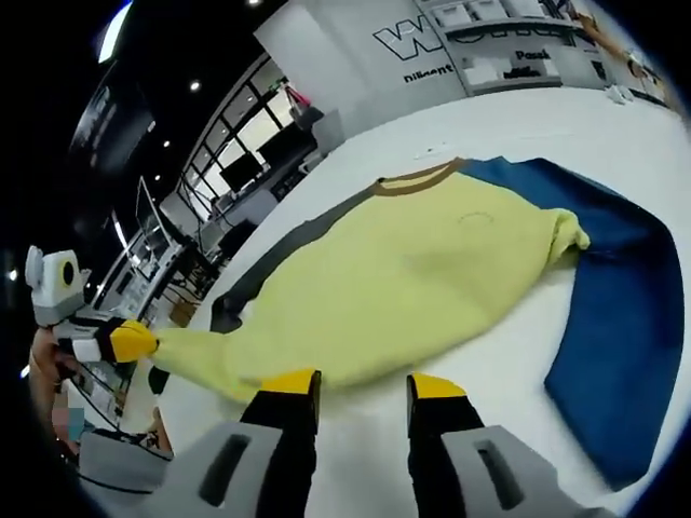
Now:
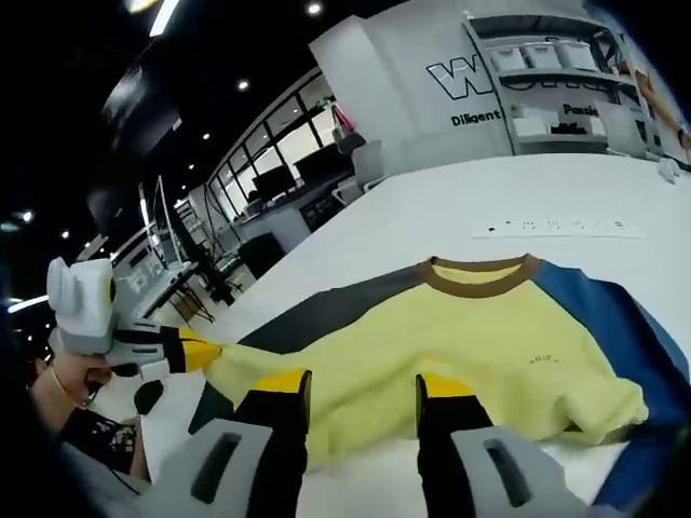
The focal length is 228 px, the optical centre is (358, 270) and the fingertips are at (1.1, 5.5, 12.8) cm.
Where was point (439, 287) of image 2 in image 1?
[385, 194]
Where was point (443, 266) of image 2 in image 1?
[388, 181]
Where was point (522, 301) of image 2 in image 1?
[452, 186]
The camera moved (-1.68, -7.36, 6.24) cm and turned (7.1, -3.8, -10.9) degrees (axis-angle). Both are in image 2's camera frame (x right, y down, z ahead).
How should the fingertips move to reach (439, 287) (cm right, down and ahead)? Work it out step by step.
In image 1: (385, 194)
Lens distortion: too large to triangulate
Estimated depth ~ 23.7 cm
Right of the camera ~ 8.9 cm
Down from the camera ~ 1.9 cm
Offset = (right, down, depth) - fingertips = (8.9, 1.9, 23.7) - (1.1, 5.5, 12.8) = (7.8, -3.6, 10.9) cm
Would closing now pinch that exact spot? no
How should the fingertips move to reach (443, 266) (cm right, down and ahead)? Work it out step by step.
In image 1: (388, 181)
Lens distortion: too large to triangulate
Estimated depth ~ 26.8 cm
Right of the camera ~ 10.4 cm
Down from the camera ~ -0.5 cm
Offset = (right, down, depth) - fingertips = (10.4, -0.5, 26.8) - (1.1, 5.5, 12.8) = (9.3, -6.0, 14.0) cm
Would closing now pinch that exact spot? no
